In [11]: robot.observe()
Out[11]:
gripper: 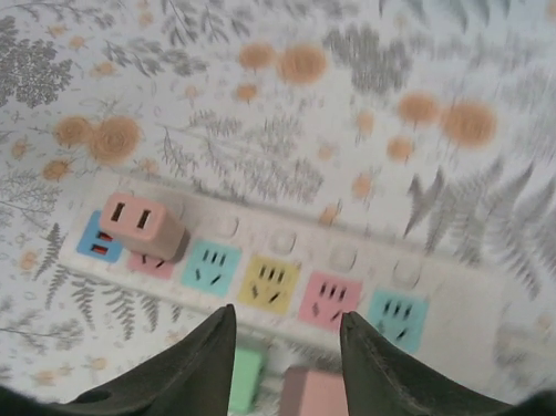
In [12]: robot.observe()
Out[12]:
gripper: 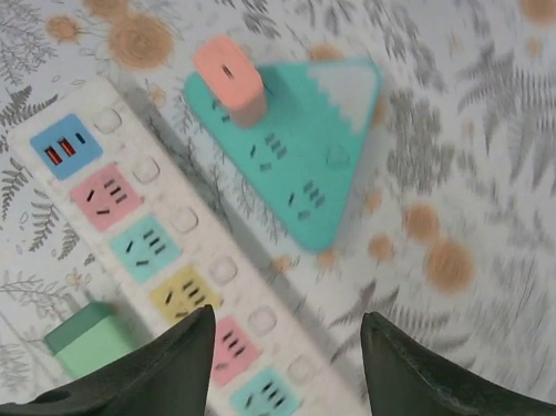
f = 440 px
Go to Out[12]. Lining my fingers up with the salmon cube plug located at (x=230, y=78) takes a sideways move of 3.5 cm left.
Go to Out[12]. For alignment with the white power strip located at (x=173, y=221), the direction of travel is left.
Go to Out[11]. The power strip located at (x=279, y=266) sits 28.9 cm from the camera.
